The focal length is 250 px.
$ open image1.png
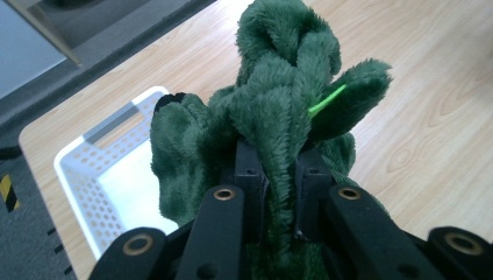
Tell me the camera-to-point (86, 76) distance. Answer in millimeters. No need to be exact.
1309 millimeters.

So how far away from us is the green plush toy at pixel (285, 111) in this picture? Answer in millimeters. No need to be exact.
I'd estimate 84 millimeters.

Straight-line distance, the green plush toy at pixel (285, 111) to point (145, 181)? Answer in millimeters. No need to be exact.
Around 344 millimeters.

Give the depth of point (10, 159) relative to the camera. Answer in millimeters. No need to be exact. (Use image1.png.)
Roughly 1121 millimeters from the viewpoint.

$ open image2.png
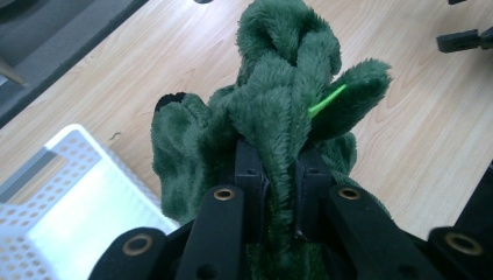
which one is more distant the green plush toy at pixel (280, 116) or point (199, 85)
Point (199, 85) is the more distant one.

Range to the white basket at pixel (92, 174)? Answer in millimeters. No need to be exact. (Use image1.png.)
Maybe 374 millimeters.

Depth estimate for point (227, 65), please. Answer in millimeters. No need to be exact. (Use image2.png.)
Roughly 406 millimeters.

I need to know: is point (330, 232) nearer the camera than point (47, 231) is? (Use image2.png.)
yes

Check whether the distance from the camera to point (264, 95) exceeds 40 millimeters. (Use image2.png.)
yes

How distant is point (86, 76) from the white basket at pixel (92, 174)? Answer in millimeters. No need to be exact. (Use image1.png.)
roughly 1179 millimeters

